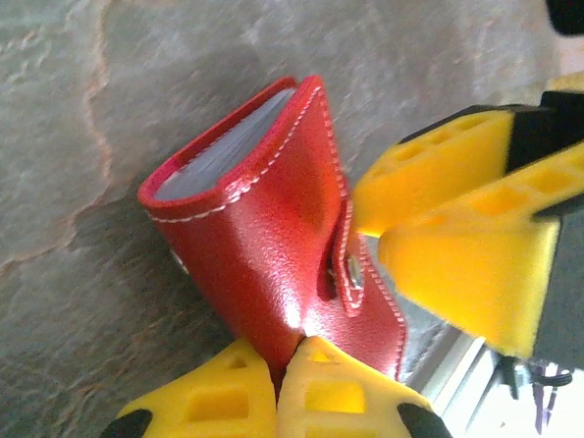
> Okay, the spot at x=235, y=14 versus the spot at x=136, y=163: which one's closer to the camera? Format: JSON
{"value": "spot at x=136, y=163"}
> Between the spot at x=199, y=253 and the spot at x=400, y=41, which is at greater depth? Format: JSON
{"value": "spot at x=400, y=41"}
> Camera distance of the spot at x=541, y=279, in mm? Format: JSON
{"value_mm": 80}
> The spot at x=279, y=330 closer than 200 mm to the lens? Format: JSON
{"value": true}
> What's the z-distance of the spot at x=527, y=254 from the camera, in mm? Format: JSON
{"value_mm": 79}
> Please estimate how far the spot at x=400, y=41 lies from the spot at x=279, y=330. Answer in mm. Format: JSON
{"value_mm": 166}
